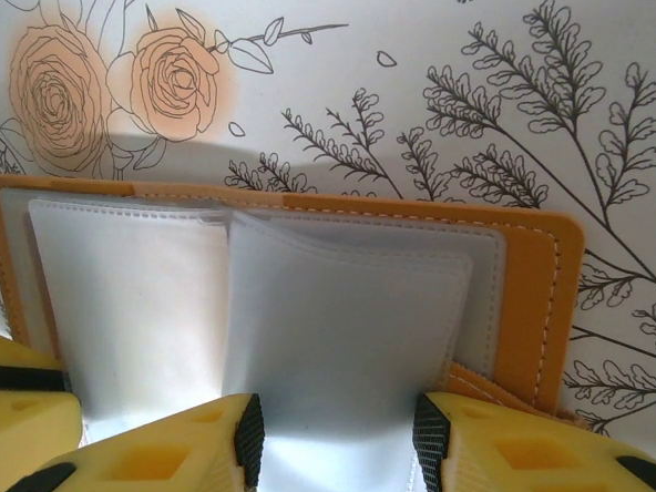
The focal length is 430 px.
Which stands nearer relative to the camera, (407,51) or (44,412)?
(407,51)

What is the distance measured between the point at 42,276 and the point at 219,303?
2.52 inches

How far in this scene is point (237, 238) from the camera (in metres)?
0.094

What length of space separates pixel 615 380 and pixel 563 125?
0.049 meters

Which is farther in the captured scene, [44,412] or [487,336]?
[44,412]

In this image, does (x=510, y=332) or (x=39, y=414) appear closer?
(x=510, y=332)

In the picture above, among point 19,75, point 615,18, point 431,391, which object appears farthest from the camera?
point 19,75

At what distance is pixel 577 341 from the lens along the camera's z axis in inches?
3.23

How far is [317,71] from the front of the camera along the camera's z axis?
0.292 ft

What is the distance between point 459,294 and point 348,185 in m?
0.032

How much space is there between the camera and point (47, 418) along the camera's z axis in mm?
106

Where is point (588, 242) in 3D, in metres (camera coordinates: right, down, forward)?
(0.047, -0.001, 0.077)

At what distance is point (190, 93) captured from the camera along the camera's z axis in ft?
0.338

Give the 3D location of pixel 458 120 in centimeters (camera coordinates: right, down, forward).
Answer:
(2.4, -2.4, 8.1)

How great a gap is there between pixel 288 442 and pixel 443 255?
2.35 inches

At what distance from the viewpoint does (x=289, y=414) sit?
10.1 centimetres

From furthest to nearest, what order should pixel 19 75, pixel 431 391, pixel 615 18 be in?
pixel 19 75, pixel 431 391, pixel 615 18

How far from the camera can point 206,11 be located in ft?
0.314

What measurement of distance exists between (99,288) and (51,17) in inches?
2.85

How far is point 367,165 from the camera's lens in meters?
0.090

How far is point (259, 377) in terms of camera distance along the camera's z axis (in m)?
0.100

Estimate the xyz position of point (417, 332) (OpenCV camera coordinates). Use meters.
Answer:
(0.018, 0.017, 0.086)

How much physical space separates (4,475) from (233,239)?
0.072m
